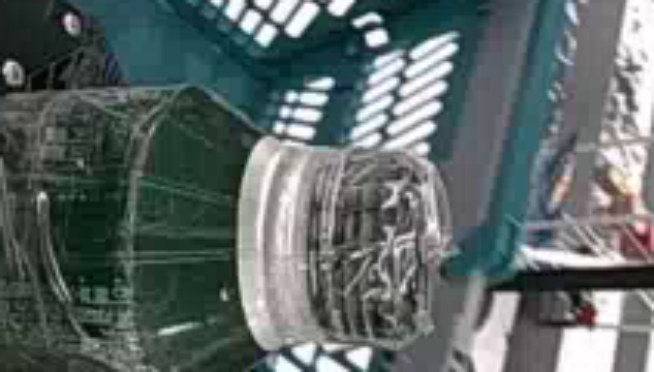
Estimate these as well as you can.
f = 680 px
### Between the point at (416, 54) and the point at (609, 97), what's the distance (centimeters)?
approx. 215.3 centimeters

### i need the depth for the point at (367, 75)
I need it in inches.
approx. 16.4 inches

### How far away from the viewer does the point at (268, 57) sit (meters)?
approx. 0.495 meters

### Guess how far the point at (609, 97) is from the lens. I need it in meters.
approx. 2.317 meters

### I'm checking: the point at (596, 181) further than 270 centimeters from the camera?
nope

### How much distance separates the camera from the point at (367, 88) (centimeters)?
approx. 41.0 centimeters

